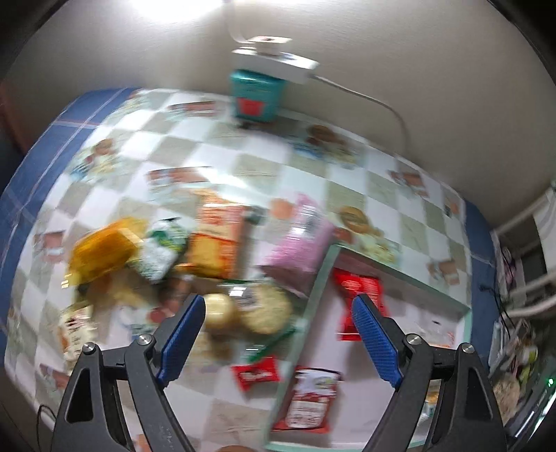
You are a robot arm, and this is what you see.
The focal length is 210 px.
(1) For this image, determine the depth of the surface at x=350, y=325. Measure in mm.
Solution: The depth is 180 mm.
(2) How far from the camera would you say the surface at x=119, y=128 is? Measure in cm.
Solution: Close to 27.2 cm.
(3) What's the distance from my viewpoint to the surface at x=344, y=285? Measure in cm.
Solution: I'd say 20.6 cm.
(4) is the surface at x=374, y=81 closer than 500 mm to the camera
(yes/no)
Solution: yes
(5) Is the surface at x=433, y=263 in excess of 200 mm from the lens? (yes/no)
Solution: yes
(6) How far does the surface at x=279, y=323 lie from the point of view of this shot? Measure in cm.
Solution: About 18.9 cm from the camera.
